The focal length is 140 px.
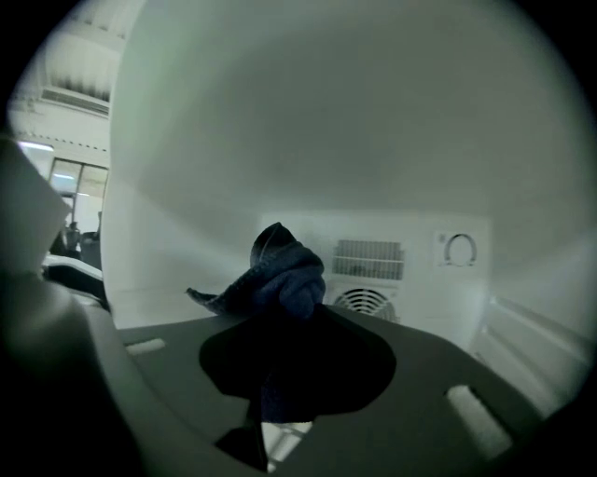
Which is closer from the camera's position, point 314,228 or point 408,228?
point 408,228

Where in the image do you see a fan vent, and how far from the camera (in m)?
(363,300), 0.155 m

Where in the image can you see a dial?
(460, 249)

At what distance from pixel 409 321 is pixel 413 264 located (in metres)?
0.075

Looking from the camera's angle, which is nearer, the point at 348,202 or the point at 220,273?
the point at 348,202

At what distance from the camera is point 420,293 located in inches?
5.27

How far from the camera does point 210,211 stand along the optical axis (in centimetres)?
15.1

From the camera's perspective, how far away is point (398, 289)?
5.72 inches

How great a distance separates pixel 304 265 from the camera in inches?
4.11

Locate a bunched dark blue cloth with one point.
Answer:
[280, 276]

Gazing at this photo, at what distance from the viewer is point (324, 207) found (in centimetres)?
17.1

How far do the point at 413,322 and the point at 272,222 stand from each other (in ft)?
0.808

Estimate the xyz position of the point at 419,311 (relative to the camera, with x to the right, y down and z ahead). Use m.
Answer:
(0.146, 0.094, 0.131)

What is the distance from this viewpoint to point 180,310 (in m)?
0.117

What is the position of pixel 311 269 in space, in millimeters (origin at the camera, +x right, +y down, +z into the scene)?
(7, 25, 102)

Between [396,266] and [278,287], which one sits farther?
[396,266]

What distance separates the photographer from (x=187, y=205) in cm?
12.4

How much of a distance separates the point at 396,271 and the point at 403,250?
0.089 feet

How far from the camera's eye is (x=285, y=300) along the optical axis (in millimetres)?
92

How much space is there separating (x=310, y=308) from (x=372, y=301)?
0.340 feet
